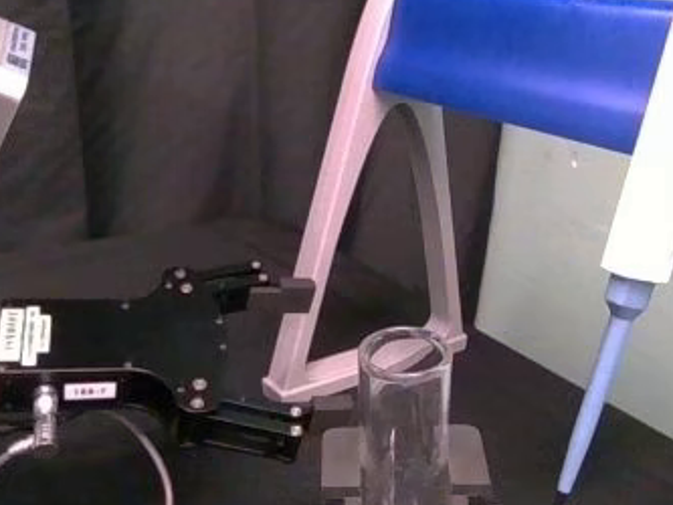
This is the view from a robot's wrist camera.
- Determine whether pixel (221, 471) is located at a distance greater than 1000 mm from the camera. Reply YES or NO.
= NO.
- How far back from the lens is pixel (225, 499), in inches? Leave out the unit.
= 17.3
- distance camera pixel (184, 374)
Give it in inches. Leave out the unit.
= 13.6
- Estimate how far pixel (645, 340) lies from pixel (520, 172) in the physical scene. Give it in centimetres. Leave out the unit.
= 25.0
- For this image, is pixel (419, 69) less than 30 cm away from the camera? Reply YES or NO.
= NO.
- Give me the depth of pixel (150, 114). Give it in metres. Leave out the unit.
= 0.796
